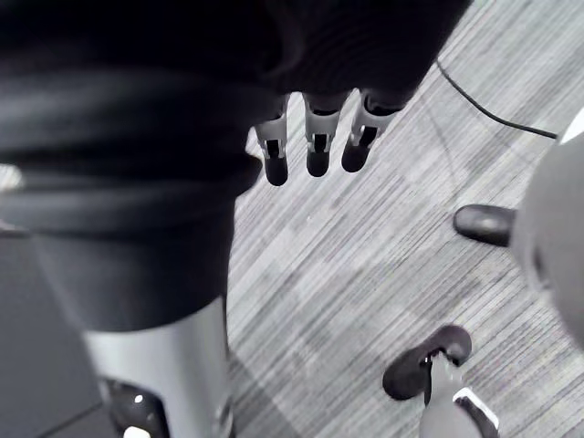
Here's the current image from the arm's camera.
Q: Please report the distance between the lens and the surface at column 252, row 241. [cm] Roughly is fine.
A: 69
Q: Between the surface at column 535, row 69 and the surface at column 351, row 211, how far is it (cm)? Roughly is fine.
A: 40
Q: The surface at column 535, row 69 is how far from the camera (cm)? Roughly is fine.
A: 48
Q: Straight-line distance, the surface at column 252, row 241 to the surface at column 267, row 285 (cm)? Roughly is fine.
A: 11
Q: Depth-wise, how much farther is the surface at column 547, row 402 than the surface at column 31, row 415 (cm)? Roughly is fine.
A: 11
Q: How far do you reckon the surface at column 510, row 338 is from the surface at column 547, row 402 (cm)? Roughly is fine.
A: 12
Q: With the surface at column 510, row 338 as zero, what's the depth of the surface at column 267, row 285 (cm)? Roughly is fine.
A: 18
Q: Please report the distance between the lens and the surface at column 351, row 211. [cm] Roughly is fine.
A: 60
